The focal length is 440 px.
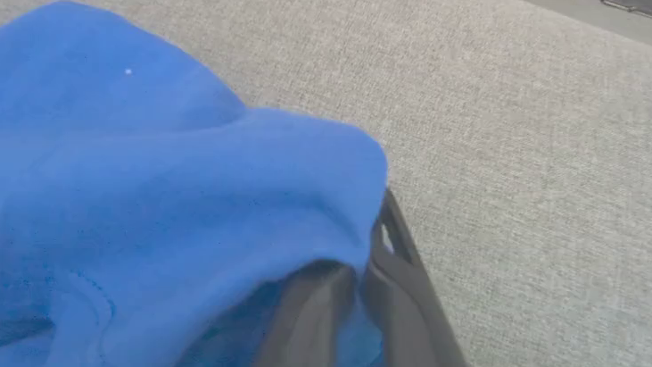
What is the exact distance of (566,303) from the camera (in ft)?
0.52

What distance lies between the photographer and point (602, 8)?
62.8 cm

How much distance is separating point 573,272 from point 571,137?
2.20 inches

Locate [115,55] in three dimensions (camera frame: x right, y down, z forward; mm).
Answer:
(-63, -38, 130)

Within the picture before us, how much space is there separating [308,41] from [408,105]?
0.05 meters

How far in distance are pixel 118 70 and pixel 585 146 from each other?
0.18 metres

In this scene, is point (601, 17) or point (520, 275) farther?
point (601, 17)

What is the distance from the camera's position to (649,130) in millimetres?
182

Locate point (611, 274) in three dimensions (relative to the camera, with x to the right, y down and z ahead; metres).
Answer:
(0.106, 0.034, 0.161)

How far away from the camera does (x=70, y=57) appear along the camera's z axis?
12.7cm

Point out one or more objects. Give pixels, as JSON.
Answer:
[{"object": "garment", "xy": [84, 173]}]

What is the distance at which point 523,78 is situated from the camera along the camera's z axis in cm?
18.8

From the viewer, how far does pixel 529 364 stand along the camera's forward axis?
15.1 cm

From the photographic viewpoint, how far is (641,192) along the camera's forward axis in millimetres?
172

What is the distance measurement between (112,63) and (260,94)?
0.06 metres

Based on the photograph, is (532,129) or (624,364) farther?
(532,129)

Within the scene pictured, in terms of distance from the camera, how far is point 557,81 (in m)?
0.19
